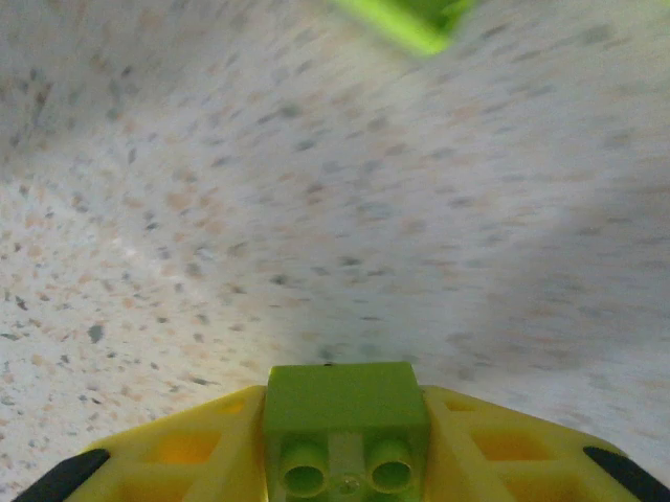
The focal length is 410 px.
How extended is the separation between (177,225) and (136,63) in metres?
0.036

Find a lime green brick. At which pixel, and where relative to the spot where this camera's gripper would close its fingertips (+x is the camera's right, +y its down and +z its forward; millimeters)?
(345, 417), offset (0, -4, -16)

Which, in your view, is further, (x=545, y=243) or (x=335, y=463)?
(x=545, y=243)

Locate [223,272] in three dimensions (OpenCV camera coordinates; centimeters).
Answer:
(-2.8, 0.4, 10.0)

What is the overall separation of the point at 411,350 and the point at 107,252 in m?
0.080

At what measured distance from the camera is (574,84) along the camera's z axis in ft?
0.303

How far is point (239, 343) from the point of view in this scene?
0.105m

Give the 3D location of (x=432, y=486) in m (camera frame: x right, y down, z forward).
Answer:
(0.018, 0.043, 0.076)

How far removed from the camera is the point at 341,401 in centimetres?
8.1

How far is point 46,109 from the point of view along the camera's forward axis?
0.089m

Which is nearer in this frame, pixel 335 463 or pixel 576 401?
pixel 335 463

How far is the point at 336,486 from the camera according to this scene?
78 mm

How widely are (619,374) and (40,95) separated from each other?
0.525ft

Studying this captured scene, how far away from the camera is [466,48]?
89 millimetres

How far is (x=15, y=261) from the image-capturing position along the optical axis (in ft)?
0.317

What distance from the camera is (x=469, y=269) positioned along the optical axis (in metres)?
0.103

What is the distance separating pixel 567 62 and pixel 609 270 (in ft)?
0.172
